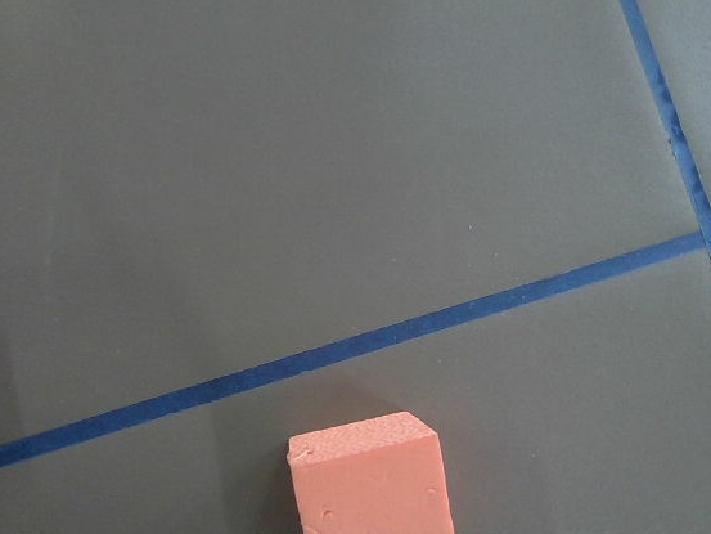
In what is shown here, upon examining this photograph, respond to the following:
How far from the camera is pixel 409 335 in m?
0.298

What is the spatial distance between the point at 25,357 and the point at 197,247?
3.65 inches

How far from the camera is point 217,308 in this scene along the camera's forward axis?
0.288 meters

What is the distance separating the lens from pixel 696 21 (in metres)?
0.332

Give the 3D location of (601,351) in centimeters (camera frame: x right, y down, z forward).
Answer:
(12.7, 4.4, 30.8)

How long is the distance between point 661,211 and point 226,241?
229 millimetres

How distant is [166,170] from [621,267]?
0.780ft

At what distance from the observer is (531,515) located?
0.971ft

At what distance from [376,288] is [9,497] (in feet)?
0.635

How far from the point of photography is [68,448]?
0.274 metres

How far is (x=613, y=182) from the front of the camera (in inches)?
12.51

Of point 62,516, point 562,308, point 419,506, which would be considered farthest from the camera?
point 562,308

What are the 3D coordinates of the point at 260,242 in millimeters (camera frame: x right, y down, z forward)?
(-47, -12, 293)

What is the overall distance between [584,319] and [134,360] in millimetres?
225

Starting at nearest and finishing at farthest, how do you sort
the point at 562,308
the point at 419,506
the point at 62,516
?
the point at 419,506
the point at 62,516
the point at 562,308

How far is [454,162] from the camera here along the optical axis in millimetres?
308

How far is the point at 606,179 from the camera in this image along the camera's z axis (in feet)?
1.041

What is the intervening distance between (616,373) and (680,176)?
4.44 inches

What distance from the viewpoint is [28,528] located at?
0.269 meters

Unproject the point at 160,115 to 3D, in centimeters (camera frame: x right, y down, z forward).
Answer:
(-9.6, -7.4, 29.3)

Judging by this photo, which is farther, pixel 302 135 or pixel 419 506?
pixel 302 135

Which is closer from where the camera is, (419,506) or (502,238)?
(419,506)
